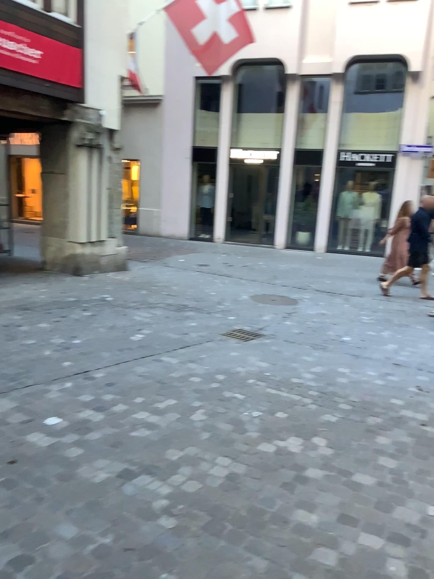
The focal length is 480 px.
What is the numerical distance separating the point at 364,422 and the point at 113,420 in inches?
64.5

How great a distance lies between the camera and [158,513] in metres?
2.05

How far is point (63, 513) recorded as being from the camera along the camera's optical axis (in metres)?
1.99

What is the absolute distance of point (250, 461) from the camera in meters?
2.55

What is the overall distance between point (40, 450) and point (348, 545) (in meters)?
1.56

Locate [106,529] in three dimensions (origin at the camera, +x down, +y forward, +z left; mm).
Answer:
(982, 1915, 439)

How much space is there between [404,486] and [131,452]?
142cm

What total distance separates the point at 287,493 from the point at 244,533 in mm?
388

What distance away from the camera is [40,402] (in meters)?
3.07

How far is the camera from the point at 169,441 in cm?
270

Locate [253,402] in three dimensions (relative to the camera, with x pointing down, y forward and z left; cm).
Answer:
(84, 337, -26)

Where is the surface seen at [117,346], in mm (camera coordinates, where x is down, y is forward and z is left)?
(577, 4406, 905)

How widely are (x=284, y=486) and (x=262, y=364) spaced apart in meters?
1.93

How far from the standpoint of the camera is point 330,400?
11.6ft

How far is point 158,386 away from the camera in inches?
138

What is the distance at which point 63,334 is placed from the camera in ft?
15.1

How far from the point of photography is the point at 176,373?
12.6 ft
